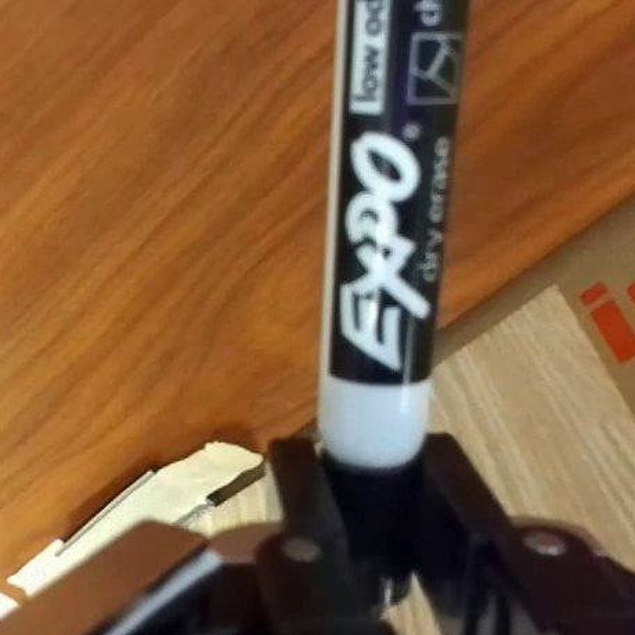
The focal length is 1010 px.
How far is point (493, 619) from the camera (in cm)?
12.9
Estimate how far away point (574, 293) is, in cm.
26.3
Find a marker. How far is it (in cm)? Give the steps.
Location: (412, 108)
Endpoints: (331, 173), (450, 181)
Span in the image = √((450 − 331)² + (181 − 173)²) = 119 px
Physical span ≈ 1.6 cm
Depth = focal length × physical span / span in the image = 1010 × 1.6 / 119 = 13.6 cm
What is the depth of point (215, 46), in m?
0.244
